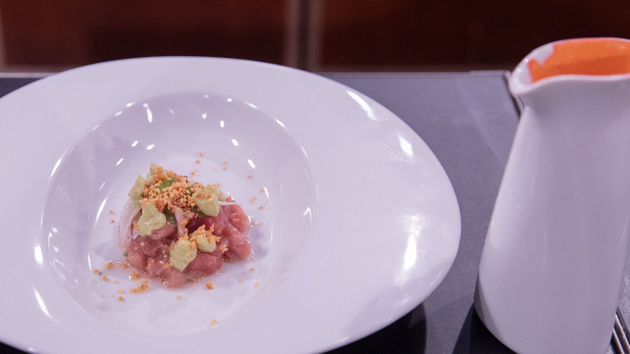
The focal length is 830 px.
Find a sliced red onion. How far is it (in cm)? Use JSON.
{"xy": [126, 222], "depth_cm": 37.7}
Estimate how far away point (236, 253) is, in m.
0.371
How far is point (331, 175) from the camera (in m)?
0.373
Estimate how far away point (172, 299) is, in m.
0.346
